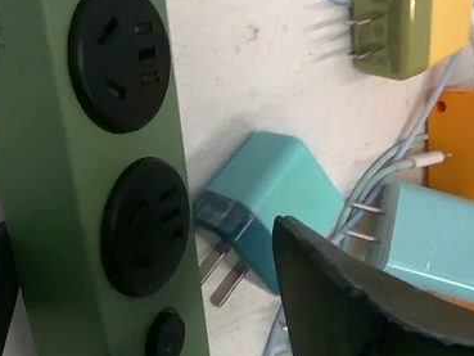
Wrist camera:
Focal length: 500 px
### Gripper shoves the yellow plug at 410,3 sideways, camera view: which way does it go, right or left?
right

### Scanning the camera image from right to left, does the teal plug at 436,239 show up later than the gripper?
no

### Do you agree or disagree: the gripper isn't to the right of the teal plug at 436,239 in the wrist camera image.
agree

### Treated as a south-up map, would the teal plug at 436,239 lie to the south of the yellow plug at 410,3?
no

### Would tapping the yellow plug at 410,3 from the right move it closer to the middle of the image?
yes

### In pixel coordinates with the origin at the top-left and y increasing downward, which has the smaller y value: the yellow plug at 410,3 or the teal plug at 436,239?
the yellow plug

